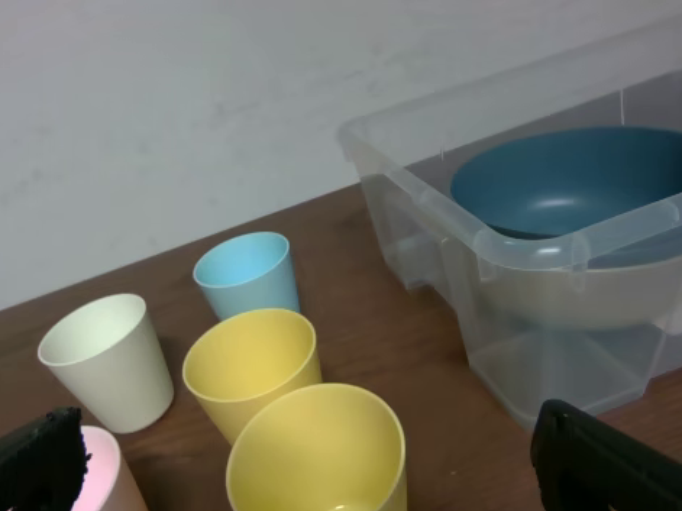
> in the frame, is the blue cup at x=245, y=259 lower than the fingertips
No.
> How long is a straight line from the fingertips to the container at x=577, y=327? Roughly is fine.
About 193 millimeters.
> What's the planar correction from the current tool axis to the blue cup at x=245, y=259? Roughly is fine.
Left: 43 millimeters, down: 94 millimeters.
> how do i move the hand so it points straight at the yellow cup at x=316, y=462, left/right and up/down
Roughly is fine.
Right: 10 millimeters, down: 129 millimeters.
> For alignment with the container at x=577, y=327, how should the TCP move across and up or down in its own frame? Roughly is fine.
Right: 138 millimeters, down: 59 millimeters.
